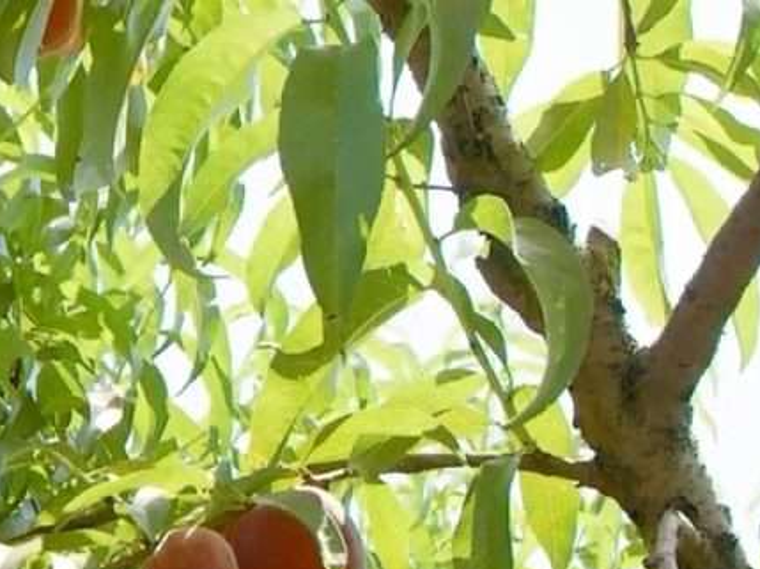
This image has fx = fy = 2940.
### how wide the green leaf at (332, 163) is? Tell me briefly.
From the image, the width of the green leaf at (332, 163) is estimated at 3.9 cm.

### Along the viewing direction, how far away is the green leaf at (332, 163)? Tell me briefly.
Relative to the camera, the green leaf at (332, 163) sits at a depth of 109.3 cm.

